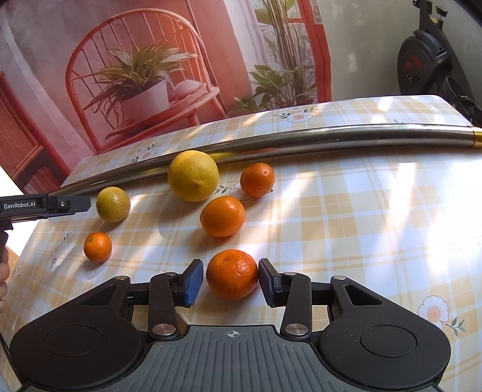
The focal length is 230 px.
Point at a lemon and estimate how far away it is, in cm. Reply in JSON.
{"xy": [193, 175], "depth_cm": 21.7}
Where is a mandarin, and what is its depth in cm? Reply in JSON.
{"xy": [231, 273], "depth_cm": 15.1}
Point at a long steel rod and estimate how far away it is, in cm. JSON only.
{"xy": [387, 135], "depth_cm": 19.9}
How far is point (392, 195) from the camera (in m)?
0.175
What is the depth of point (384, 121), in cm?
24.7
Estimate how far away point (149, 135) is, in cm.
63.0
